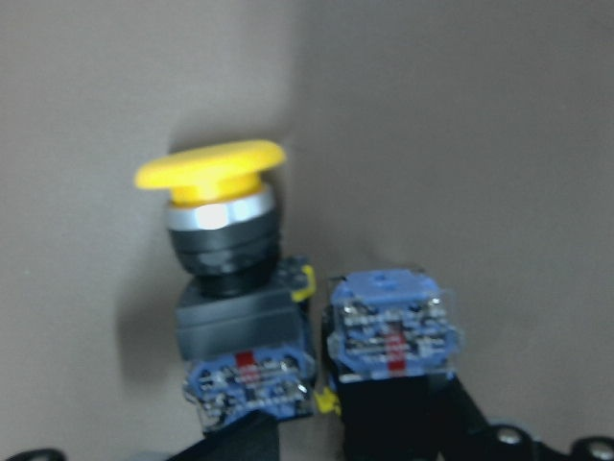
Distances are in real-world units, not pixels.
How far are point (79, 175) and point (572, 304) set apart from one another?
7.44 inches

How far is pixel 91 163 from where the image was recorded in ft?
0.518

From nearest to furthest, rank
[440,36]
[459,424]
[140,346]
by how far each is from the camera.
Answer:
[459,424] → [440,36] → [140,346]

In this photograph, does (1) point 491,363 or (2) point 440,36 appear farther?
(1) point 491,363

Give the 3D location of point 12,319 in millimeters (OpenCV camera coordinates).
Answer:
(-114, 34, 168)

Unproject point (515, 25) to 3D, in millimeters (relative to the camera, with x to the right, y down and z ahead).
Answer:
(69, -69, 149)

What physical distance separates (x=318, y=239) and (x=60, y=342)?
107 millimetres

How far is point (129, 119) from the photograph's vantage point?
0.155 metres

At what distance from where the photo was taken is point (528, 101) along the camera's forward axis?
0.154 meters

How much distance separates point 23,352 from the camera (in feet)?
0.562

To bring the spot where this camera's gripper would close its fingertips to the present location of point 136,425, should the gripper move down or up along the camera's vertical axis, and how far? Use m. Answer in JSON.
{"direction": "down", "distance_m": 0.020}

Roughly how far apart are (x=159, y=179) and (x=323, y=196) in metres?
0.056

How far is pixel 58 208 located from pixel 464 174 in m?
0.147

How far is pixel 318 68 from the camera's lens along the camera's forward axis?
15.1cm

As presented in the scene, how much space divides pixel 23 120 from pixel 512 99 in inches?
6.72

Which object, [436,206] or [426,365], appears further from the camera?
[436,206]

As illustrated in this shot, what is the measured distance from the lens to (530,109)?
6.08 inches

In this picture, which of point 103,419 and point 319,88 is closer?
point 319,88

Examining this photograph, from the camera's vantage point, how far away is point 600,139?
157 millimetres

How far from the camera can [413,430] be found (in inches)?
5.35

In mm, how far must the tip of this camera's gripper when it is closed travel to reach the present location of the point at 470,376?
52

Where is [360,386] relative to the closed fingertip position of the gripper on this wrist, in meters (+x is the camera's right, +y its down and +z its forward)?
(0.003, -0.012, -0.029)

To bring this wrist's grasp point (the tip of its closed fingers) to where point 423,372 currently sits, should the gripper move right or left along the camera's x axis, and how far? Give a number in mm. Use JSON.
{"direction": "right", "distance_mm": 21}

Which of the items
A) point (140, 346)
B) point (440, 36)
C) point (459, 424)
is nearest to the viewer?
point (459, 424)

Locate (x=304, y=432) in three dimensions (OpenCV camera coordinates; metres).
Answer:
(-0.003, 0.081, 0.177)

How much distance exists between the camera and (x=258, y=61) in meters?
0.152

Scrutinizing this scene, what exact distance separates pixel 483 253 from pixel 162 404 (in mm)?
137
